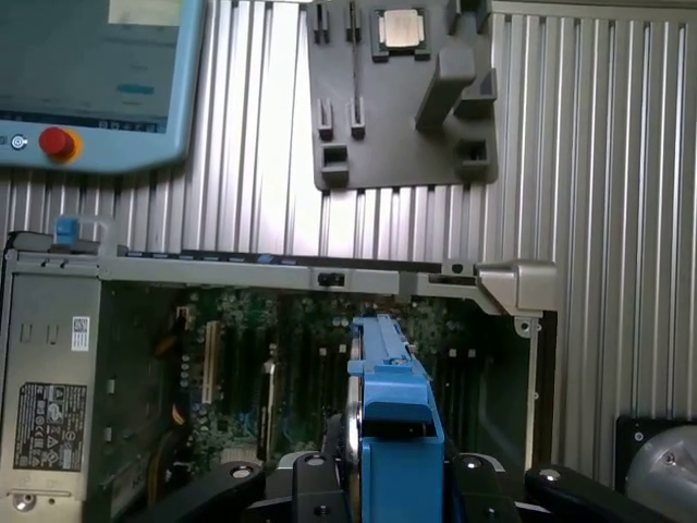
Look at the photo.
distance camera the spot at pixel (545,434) approximately 12.2 in
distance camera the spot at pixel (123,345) approximately 14.0 in
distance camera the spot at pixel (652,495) approximately 17.4 in
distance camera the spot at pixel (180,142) approximately 17.7 in
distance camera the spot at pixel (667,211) approximately 19.0 in
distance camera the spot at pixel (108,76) approximately 17.9 in
